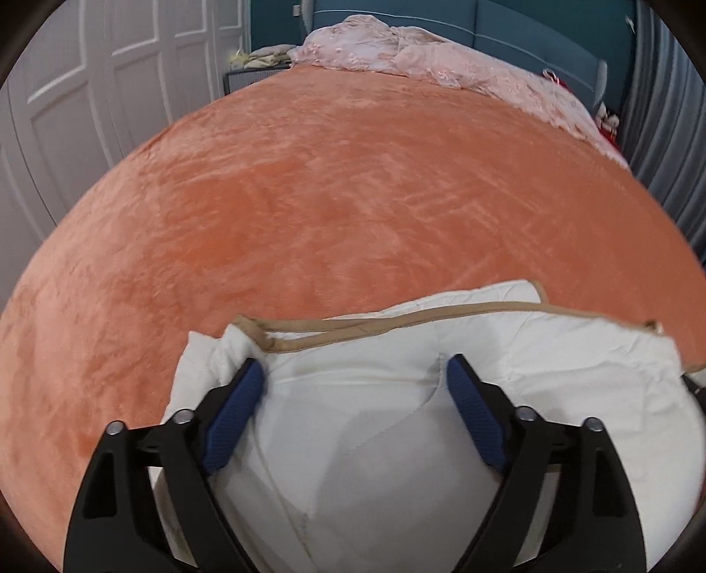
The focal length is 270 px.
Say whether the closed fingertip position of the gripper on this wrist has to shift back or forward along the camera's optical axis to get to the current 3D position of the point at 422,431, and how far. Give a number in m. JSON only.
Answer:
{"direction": "back", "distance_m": 0.026}

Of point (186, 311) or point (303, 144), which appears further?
point (303, 144)

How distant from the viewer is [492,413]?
0.232 feet

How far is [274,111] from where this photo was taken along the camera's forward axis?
1.251 feet

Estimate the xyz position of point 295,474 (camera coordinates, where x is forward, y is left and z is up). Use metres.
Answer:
(0.091, 0.024, -0.077)

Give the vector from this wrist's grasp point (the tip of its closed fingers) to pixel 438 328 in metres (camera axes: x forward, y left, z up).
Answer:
(0.005, -0.044, 0.013)

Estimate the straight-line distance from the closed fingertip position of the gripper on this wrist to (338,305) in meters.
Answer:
0.036

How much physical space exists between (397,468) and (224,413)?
0.072 m

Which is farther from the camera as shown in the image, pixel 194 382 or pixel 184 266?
pixel 184 266

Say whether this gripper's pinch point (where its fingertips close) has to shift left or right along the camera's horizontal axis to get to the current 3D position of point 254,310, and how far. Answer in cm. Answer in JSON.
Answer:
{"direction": "left", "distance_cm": 5.6}

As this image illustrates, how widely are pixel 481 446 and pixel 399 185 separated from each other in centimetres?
22.8

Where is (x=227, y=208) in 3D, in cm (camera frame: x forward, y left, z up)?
(20.3, 10.5, 6.5)

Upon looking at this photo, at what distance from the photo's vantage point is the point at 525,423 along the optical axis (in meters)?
0.061

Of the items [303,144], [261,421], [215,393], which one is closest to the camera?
[215,393]

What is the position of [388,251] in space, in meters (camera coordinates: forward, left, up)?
(0.186, -0.024, 0.025)

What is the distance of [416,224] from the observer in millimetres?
208

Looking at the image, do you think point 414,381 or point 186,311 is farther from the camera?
point 186,311

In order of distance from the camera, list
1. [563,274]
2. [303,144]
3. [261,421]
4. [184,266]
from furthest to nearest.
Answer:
[303,144] → [563,274] → [184,266] → [261,421]

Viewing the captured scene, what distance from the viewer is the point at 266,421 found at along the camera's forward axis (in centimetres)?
10.4

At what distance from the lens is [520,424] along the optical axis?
6.2 cm

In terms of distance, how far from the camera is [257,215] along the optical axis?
0.199 meters

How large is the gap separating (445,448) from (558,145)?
2.680 ft

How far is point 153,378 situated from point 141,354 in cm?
1.9

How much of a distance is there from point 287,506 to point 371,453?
43 millimetres

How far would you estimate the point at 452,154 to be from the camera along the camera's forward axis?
0.312 m

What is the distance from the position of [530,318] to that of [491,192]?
176mm

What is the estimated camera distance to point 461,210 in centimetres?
22.8
